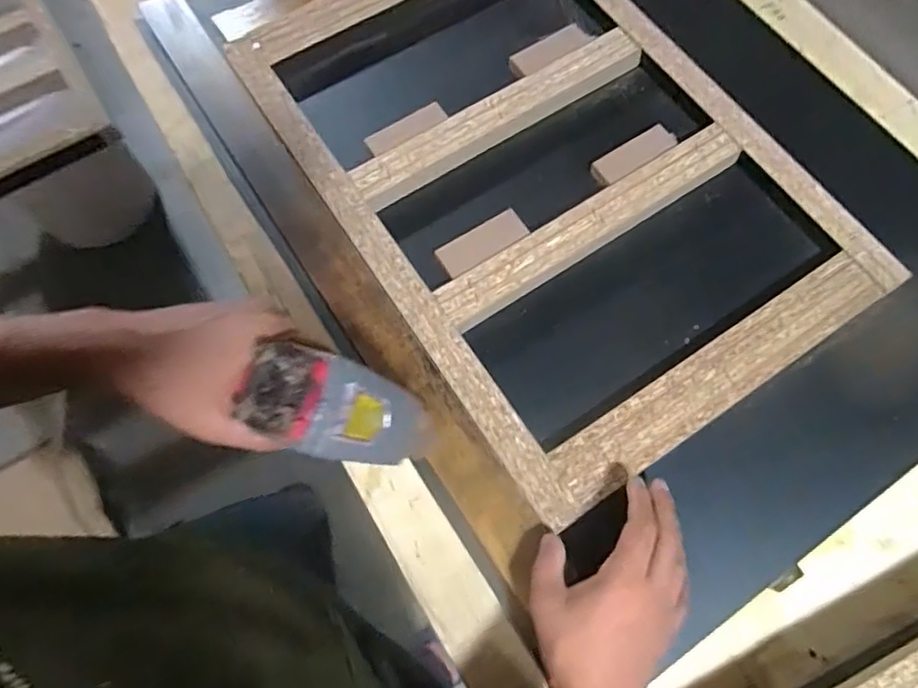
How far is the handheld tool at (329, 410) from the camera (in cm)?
33.6
